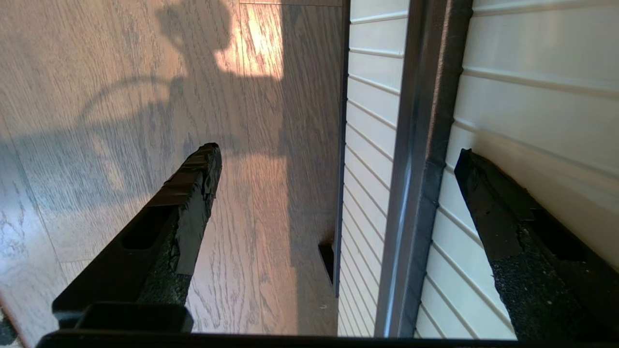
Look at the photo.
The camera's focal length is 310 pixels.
Relative to the camera, the handle at pixel column 421, row 145 sits at a depth of 142 millimetres.
Relative to the camera, the surface at column 481, row 38 sits at a depth of 116 millimetres.
Relative to the camera, the surface at column 440, row 146 sits at a depth of 140 millimetres.
